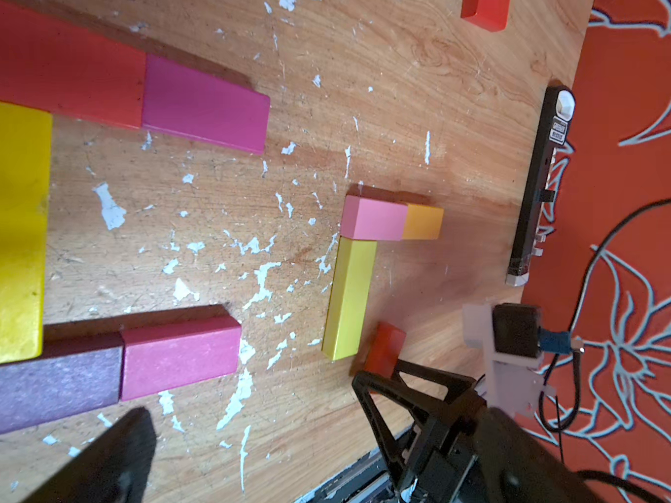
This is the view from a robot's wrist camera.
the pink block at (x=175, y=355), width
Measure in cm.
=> 3.1 centimeters
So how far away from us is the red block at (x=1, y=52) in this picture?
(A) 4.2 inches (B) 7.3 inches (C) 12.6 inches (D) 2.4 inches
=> A
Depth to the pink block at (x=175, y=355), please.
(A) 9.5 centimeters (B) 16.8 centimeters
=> B
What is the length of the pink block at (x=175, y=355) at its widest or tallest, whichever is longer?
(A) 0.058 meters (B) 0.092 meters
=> A
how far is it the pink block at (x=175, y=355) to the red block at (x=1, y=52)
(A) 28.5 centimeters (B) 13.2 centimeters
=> B
